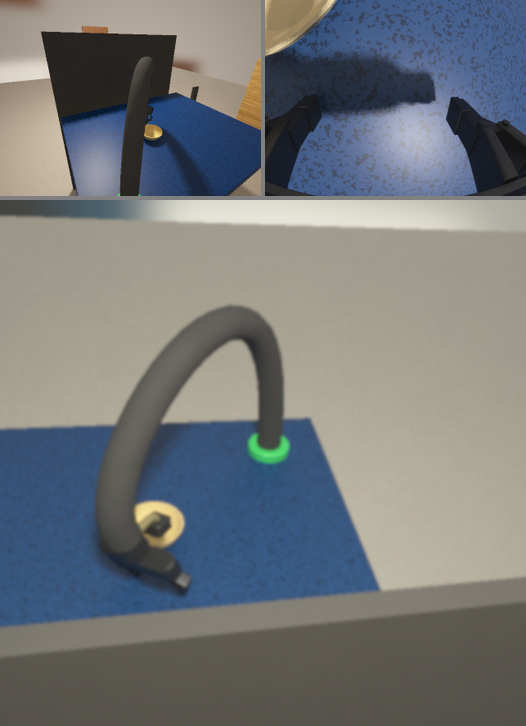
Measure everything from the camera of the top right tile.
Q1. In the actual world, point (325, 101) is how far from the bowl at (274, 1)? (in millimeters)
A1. Estimated: 95 millimeters.

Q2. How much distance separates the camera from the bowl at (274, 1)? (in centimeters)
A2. Depth: 7.8 centimeters.

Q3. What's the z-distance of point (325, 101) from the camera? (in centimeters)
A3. That's 10.3 centimeters.

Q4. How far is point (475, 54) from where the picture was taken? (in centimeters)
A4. Roughly 12.8 centimeters from the viewpoint.

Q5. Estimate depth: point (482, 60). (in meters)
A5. Depth: 0.131 meters.

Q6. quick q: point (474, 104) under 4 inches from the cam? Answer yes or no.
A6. No

